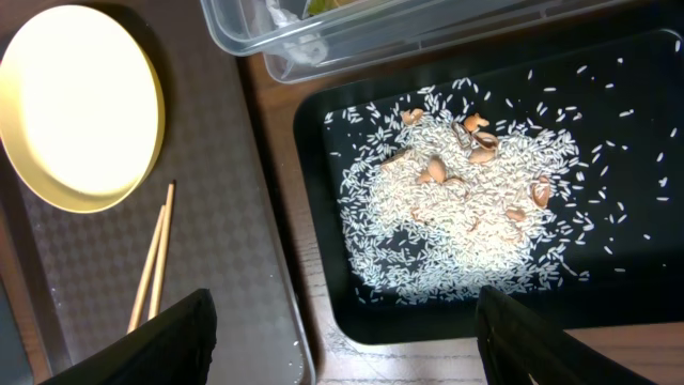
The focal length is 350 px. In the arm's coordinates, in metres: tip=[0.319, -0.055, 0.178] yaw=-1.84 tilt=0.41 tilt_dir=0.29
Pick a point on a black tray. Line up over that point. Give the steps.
Black tray: at (631, 297)
Going straight down, the gripper lands at: (392, 216)
Offset right in the image ≈ 0.164 m
Offset up in the image ≈ -0.047 m
Image right, in the arm's axes = (cos(yaw), sin(yaw)) = (cos(-1.84), sin(-1.84)) = (-0.266, -0.964)
Image up, in the arm's axes = (-sin(yaw), cos(yaw)) = (0.964, -0.266)
Move = offset right · image right + offset up · image up = 0.164 · (-0.266, -0.964) + (-0.047) · (0.964, -0.266) = (-0.089, -0.146) m
Goal = tip + move = (0.319, -0.055) + (-0.089, -0.146) = (0.230, -0.201) m
Distance to move = √((-0.089)² + (-0.146)²) = 0.171 m
Lined up before moving (within 0.02 m)? 0.171 ≥ 0.02, so no
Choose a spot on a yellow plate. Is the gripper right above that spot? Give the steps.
Yellow plate: at (81, 102)
Going straight down, the gripper lands at: (392, 216)
Offset right in the image ≈ -0.299 m
Offset up in the image ≈ 0.098 m
Image right, in the arm's axes = (cos(yaw), sin(yaw)) = (cos(-1.84), sin(-1.84)) = (-0.266, -0.964)
Image up, in the arm's axes = (-sin(yaw), cos(yaw)) = (0.964, -0.266)
Move = offset right · image right + offset up · image up = -0.299 · (-0.266, -0.964) + 0.098 · (0.964, -0.266) = (0.174, 0.262) m
Goal = tip + move = (0.319, -0.055) + (0.174, 0.262) = (0.493, 0.207) m
Distance to move = √(0.174² + 0.262²) = 0.315 m
Lined up (within 0.02 m)? 0.315 ≥ 0.02, so no
